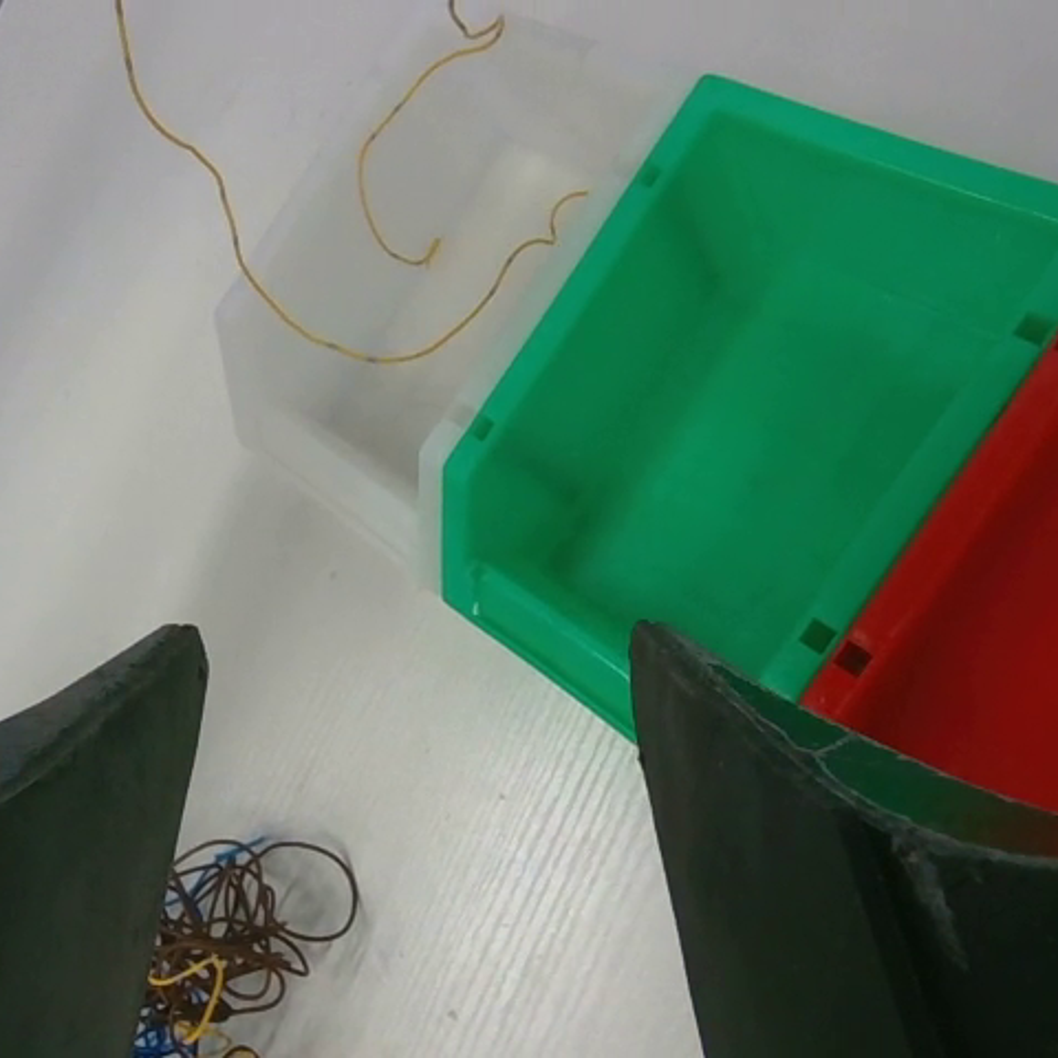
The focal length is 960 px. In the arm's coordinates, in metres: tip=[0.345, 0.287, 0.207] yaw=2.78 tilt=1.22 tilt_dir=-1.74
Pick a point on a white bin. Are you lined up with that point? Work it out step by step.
White bin: pixel (532, 122)
Where the gripper would land, going straight down: (690, 732)
Error right in the image ≈ -0.037 m
Error up in the image ≈ 0.238 m
Image right, in the arm's axes = (cos(yaw), sin(yaw)) = (cos(2.78), sin(2.78)) = (-0.935, 0.354)
Image up, in the arm's axes = (-sin(yaw), cos(yaw)) = (-0.354, -0.935)
Move = error right × image right + error up × image up = -0.037 × (-0.935, 0.354) + 0.238 × (-0.354, -0.935) = (-0.050, -0.236) m
Goal = tip + move = (0.345, 0.287) + (-0.050, -0.236) = (0.295, 0.051) m
Distance to move = √((-0.050)² + (-0.236)²) = 0.241 m
Lined up (within 0.02 m)? 0.241 ≥ 0.02, so no
